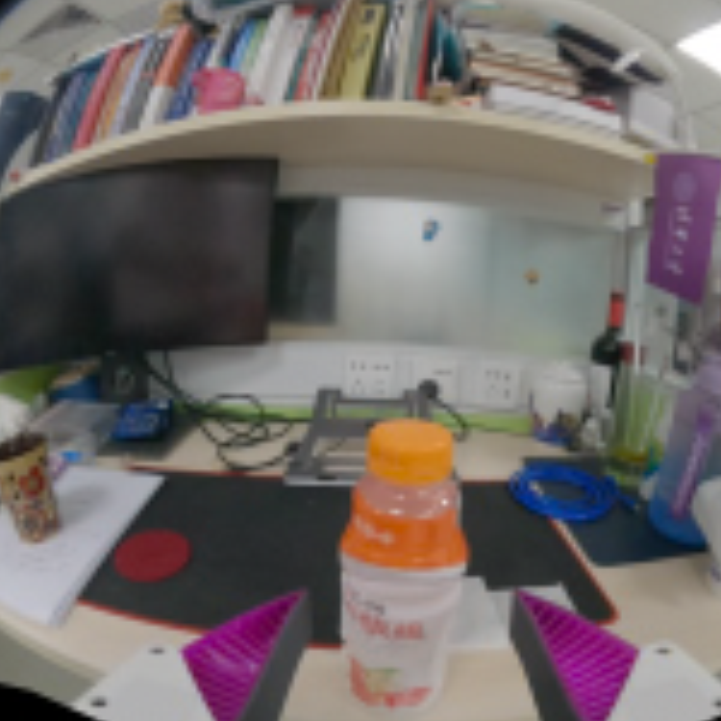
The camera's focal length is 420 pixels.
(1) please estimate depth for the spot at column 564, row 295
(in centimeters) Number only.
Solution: 72.4
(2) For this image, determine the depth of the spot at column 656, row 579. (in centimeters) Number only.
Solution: 29.9
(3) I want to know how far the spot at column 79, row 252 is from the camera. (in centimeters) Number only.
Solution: 56.0
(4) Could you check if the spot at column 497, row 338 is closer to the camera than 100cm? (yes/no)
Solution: yes
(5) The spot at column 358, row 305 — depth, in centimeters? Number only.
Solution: 74.8
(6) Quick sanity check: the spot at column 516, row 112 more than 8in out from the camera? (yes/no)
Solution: yes
